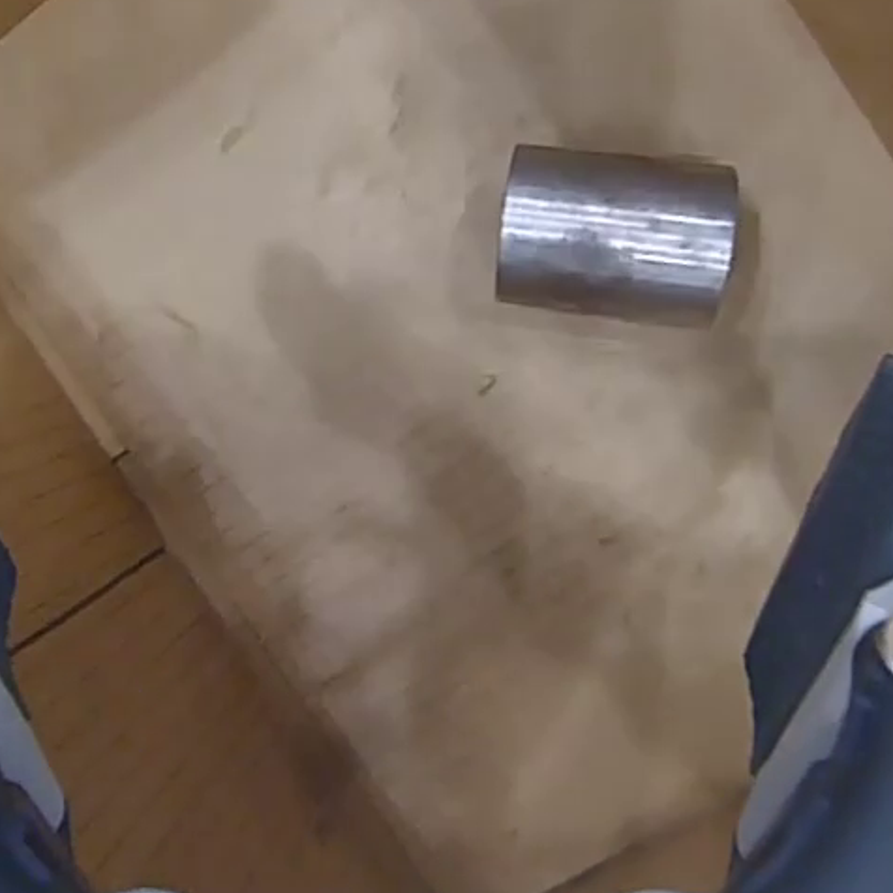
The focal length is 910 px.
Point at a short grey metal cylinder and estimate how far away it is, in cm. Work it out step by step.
Position in the image: (618, 248)
Opposite edges: (619, 320), (633, 154)
Apparent size = sqrt((633 - 619)^2 + (320 - 154)^2) = 167 px
Actual size: about 3.8 cm
Depth = focal length * actual size / apparent size = 910 * 3.8 / 167 = 20.7 cm
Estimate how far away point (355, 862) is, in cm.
24.0
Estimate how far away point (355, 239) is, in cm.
24.3
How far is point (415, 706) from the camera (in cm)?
25.6
